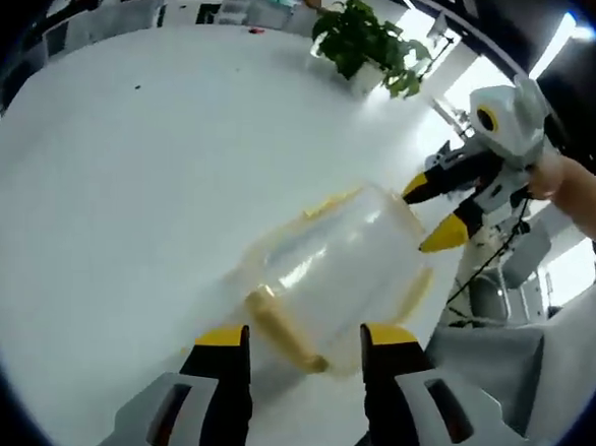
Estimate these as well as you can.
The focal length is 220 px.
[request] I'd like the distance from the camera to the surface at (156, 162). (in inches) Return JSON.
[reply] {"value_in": 7.9}
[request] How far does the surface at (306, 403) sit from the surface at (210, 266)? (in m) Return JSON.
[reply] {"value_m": 0.154}
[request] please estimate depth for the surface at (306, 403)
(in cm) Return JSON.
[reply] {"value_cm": 14.4}
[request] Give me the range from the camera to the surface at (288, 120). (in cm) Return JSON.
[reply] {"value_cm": 33.4}
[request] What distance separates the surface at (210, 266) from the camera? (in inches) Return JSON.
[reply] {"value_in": 7.0}
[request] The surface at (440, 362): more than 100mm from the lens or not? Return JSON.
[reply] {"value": true}
